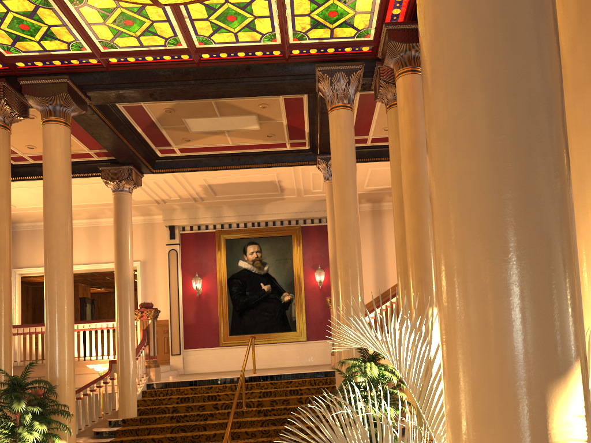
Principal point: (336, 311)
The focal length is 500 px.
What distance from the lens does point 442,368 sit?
4.26 feet

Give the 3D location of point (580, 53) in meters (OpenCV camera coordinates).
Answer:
(1.03, -1.09, 2.13)

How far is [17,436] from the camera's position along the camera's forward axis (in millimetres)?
5786

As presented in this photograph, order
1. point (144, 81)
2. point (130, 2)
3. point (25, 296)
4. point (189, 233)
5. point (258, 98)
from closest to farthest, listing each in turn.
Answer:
point (130, 2), point (144, 81), point (258, 98), point (189, 233), point (25, 296)

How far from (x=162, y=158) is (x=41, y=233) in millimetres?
7019

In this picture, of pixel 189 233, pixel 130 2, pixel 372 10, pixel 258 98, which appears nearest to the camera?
pixel 130 2

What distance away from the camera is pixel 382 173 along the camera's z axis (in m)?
12.7

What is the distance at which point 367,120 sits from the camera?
9.33 m

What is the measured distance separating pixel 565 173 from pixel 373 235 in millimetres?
14275

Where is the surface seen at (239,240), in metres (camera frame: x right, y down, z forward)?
(-2.86, -2.10, 14.91)

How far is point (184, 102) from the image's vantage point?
8.23 metres

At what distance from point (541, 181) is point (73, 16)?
22.3ft

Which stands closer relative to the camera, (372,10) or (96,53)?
(372,10)

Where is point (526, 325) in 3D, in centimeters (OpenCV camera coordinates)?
(43, 3, 112)

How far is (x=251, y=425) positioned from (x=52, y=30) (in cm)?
676

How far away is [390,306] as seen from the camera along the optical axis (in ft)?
5.55

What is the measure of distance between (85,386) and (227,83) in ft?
20.7

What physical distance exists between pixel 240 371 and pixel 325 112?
25.9 feet

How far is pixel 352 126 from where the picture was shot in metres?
7.01

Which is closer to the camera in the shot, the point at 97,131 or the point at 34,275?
the point at 97,131

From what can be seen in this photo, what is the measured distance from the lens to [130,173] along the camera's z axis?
388 inches

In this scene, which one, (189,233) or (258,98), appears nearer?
(258,98)

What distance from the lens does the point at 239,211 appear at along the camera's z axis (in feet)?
47.9
